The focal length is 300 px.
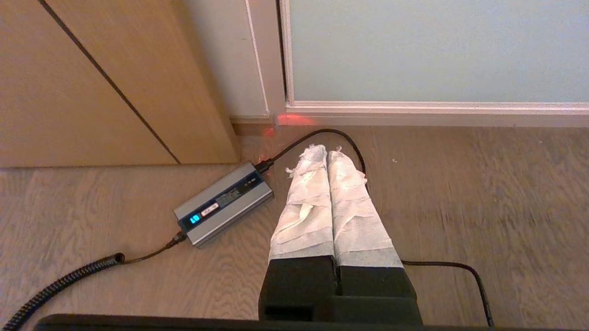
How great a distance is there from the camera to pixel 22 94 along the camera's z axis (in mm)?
529

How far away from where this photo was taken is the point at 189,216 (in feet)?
2.242

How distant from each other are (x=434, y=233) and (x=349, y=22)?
1.679 ft

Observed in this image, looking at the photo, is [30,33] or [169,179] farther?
[169,179]

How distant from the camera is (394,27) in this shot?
58.0 cm

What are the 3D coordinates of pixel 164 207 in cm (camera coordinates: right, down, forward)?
(-33.2, 9.6, 76.0)

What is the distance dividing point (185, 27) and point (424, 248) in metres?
0.659

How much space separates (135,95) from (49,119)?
0.216 metres

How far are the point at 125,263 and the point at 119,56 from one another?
47.5 centimetres

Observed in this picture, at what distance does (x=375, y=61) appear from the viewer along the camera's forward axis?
2.171 feet

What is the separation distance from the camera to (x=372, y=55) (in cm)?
64.5

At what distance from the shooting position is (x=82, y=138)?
2.166ft

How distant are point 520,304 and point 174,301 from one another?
2.483 feet

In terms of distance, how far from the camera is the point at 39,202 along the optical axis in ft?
2.536

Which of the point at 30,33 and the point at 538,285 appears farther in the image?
the point at 538,285

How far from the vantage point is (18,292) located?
68.2 cm

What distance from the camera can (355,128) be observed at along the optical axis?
84.2 centimetres

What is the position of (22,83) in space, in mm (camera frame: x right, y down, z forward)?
(-461, -145, 505)

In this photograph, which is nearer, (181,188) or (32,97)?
(32,97)

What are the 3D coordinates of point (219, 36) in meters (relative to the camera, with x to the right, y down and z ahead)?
(-0.142, -0.251, 0.563)

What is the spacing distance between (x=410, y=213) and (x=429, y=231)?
2.32 inches
